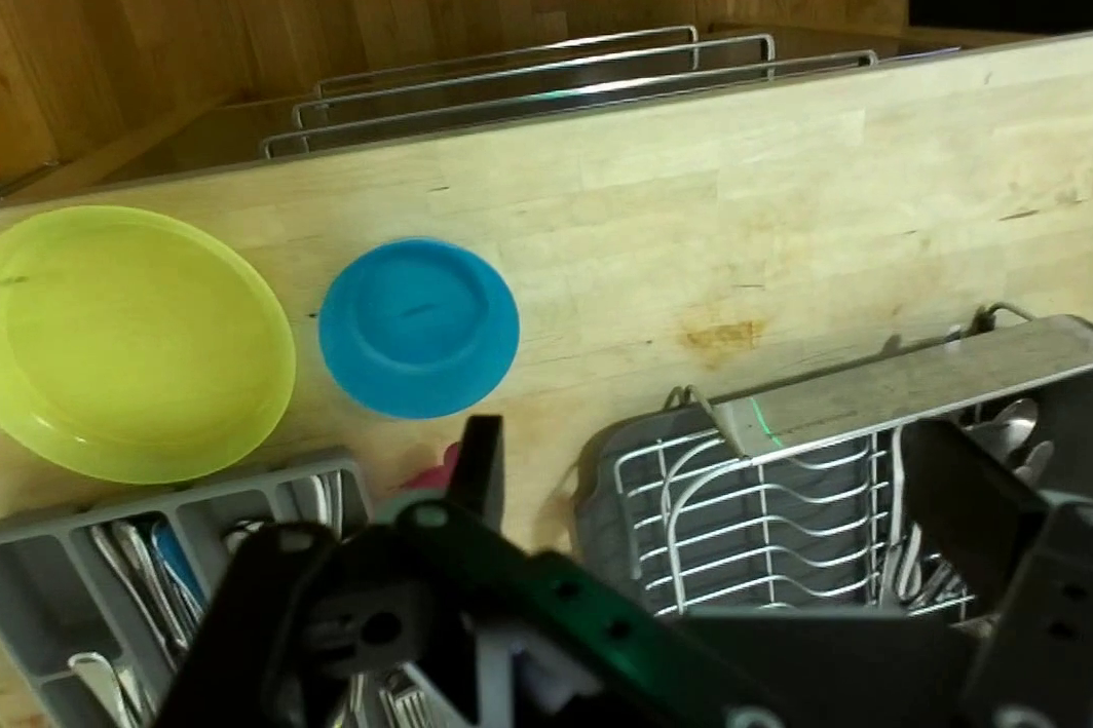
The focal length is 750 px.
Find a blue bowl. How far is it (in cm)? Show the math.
Position in the image: (420, 313)
Opposite edges: (318, 328), (518, 328)
Span in pixels = 518 − 318 = 200 px
Real span ≈ 12.0 cm
Distance from the camera = focal length × real span ÷ span in pixels = 750 × 12.0 ÷ 200 = 45.0 cm
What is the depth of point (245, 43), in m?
1.20
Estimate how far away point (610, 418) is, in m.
0.57
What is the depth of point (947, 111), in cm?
50.2
